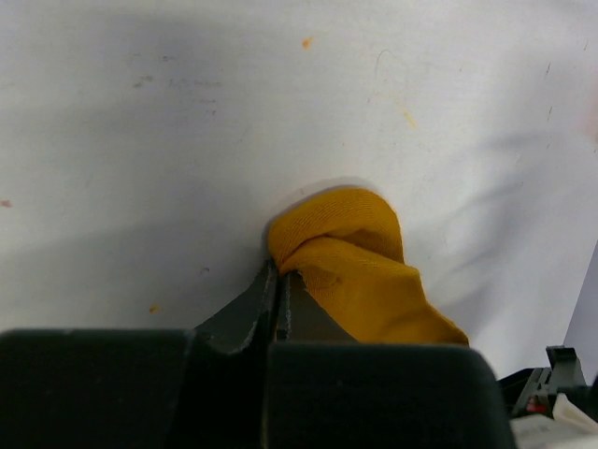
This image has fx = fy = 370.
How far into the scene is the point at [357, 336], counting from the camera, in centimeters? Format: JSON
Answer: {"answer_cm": 18.8}
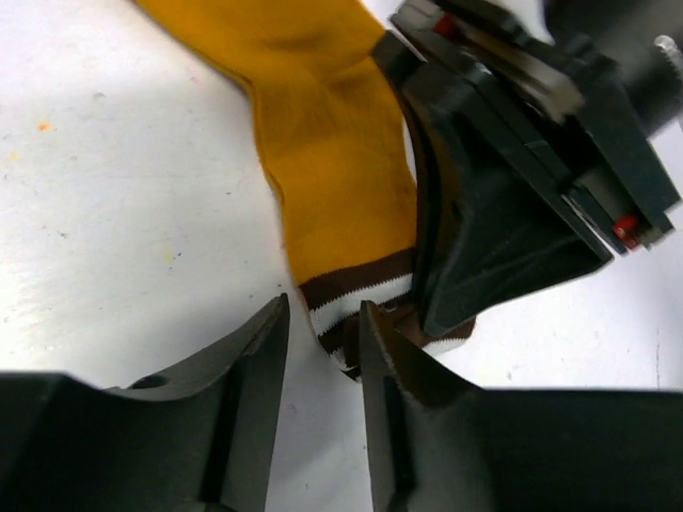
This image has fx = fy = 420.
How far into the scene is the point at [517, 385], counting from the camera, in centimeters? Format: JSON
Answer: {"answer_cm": 23.8}
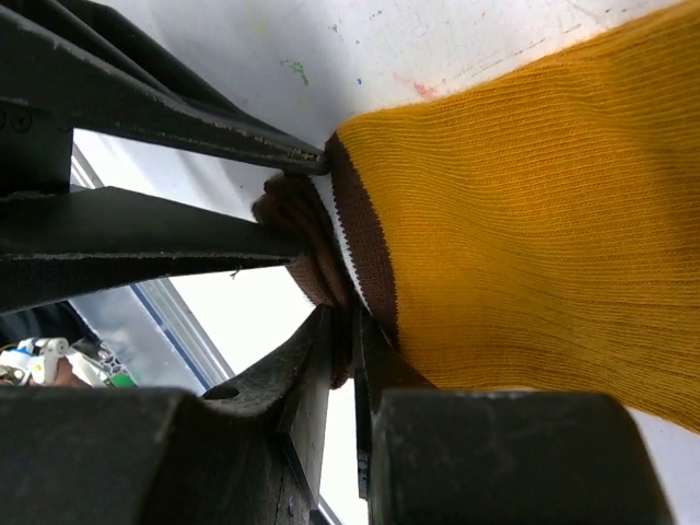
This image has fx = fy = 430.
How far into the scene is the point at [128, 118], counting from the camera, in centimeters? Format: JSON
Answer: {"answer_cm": 8.8}
